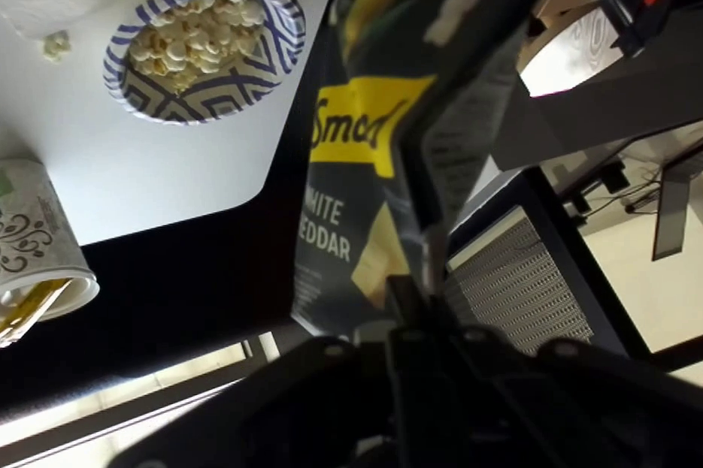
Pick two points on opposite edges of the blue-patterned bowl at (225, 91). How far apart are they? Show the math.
Physical size ≈ 14.5 cm
Opposite edges: (105, 81), (303, 15)
Apparent size = √((303 − 105)² + (81 − 15)²) = 209 px
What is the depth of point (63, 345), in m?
1.036
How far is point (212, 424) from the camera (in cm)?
9.4
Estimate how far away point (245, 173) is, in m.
0.654
